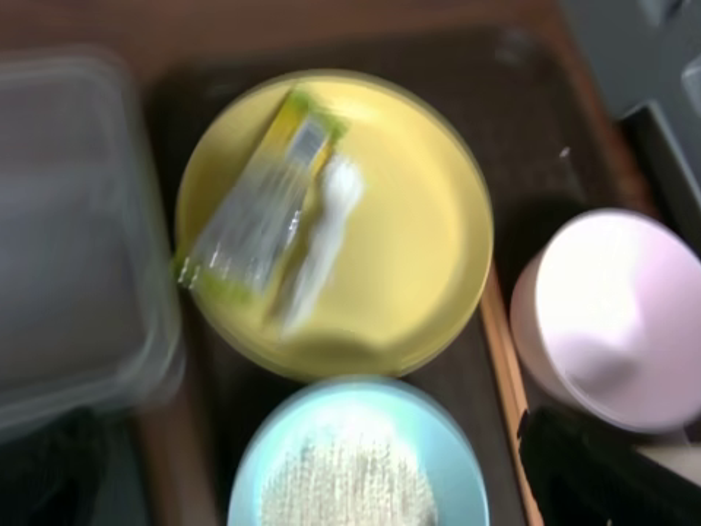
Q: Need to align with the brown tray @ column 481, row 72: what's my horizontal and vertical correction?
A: Right: 12.4 centimetres, up: 4.6 centimetres.
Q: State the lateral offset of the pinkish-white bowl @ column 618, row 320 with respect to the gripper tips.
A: Right: 19.7 centimetres.
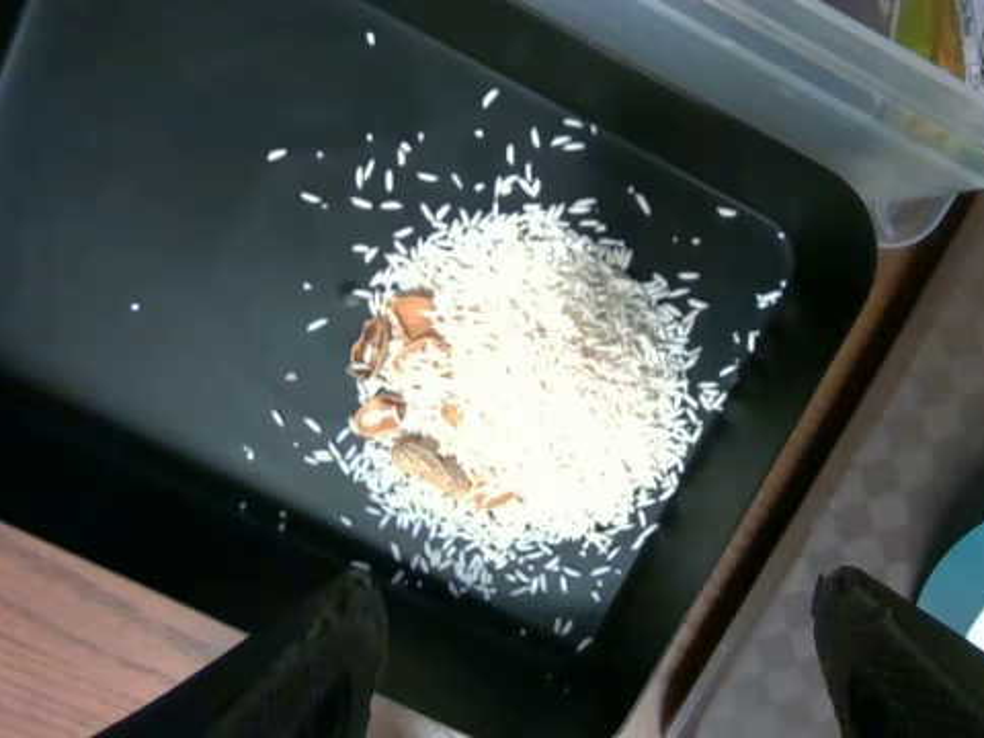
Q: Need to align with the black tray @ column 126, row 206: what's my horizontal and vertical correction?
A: Left: 14.8 centimetres, up: 2.7 centimetres.
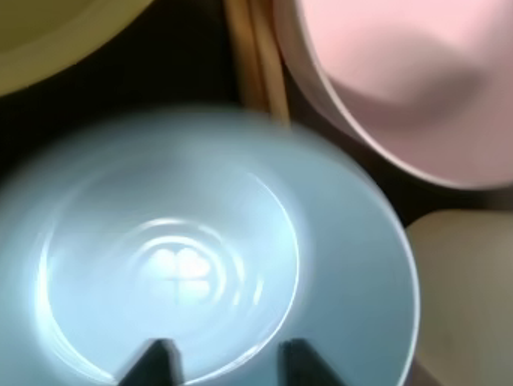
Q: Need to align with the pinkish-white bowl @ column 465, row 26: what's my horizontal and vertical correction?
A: Right: 9.0 centimetres, up: 4.8 centimetres.
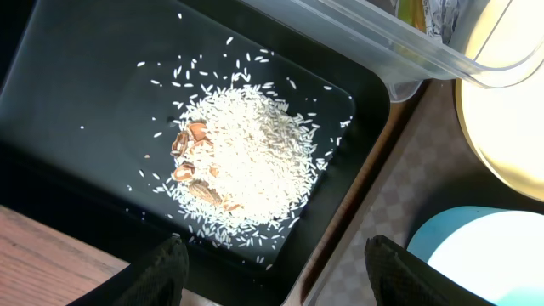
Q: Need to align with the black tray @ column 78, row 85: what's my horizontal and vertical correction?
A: Left: 14.9 centimetres, up: 2.7 centimetres.
